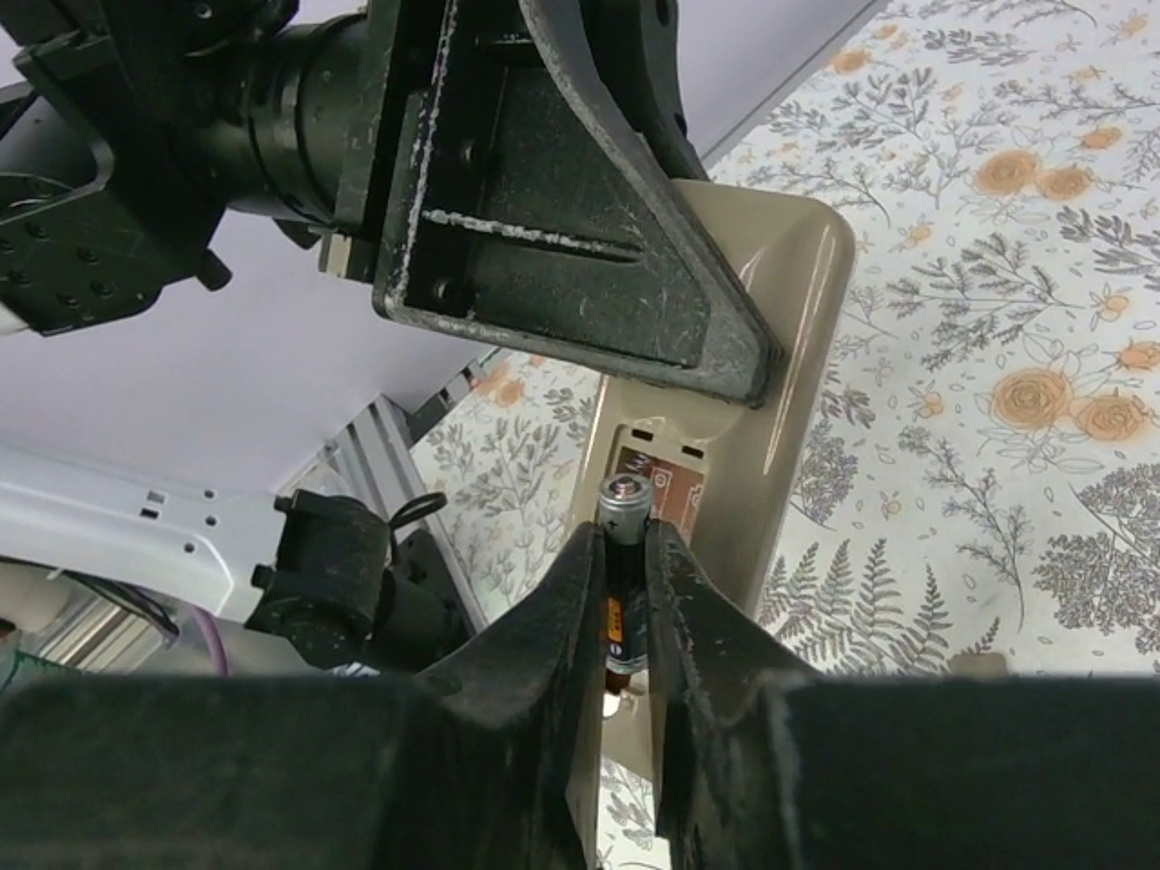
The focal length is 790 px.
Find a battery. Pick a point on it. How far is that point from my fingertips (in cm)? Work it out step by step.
Where the fingertips would meet: at (626, 540), depth ≈ 14.9 cm
Battery: at (626, 499), depth ≈ 14.3 cm
Ahead = object depth - fingertip depth = 14.3 - 14.9 = -0.6 cm
Right of the fingertips ≈ 0.0 cm
Down from the fingertips ≈ -0.8 cm
Total distance = √(ahead² + right² + down²) = √((-0.6)² + 0.0² + (-0.8)²) = 1.0 cm
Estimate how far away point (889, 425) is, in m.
0.457
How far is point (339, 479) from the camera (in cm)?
73.6
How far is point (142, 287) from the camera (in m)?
0.248
